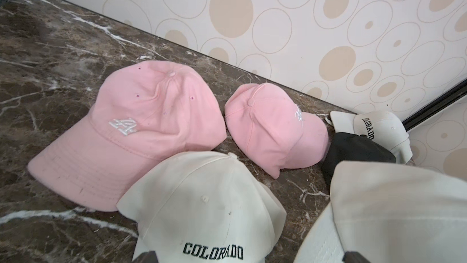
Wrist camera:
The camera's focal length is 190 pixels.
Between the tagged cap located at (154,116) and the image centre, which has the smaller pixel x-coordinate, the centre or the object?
The object.
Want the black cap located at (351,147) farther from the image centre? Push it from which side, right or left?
Left.
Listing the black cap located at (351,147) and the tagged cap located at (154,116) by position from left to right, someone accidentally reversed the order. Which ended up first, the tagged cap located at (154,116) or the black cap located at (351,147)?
The black cap.
